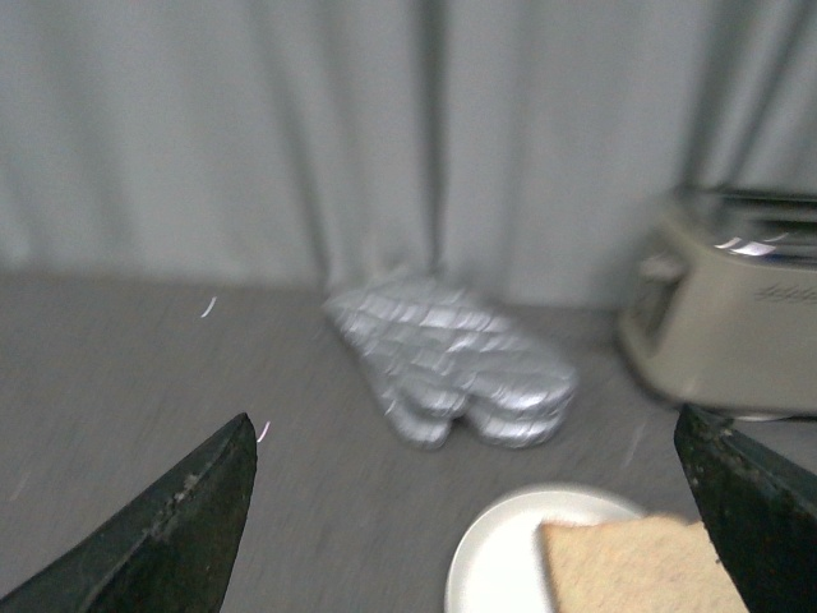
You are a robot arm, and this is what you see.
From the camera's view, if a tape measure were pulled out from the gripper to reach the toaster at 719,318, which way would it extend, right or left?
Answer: Right
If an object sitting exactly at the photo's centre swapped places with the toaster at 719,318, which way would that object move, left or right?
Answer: Right
